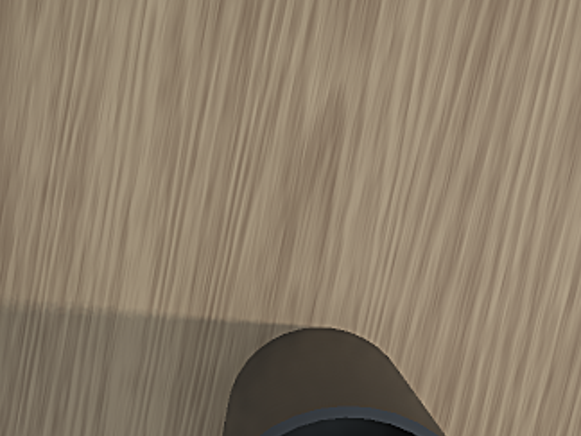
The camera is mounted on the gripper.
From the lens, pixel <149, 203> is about 29.6 centimetres away.
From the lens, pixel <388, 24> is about 29.7 centimetres away.
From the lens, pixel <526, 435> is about 30.4 centimetres away.
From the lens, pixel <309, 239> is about 29.9 centimetres away.
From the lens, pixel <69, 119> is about 29.4 centimetres away.
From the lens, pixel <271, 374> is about 24.4 centimetres away.
